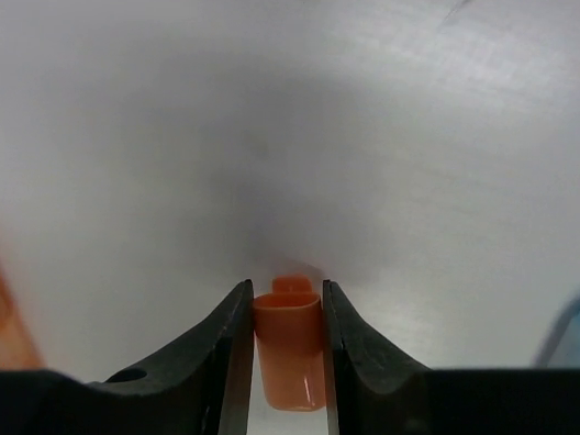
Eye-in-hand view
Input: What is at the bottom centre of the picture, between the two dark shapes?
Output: It is a smooth orange object with a rounded end.
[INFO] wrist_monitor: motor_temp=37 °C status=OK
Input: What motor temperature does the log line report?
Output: The log reports a motor temperature of 37 °C.
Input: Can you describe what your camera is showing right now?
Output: A black two-fingered gripper is closed around an orange object above a plain, pale grey surface, with another orange object at the left edge and a bluish-grey item at the right edge.
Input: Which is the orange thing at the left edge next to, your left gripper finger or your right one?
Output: It is next to the left gripper finger.
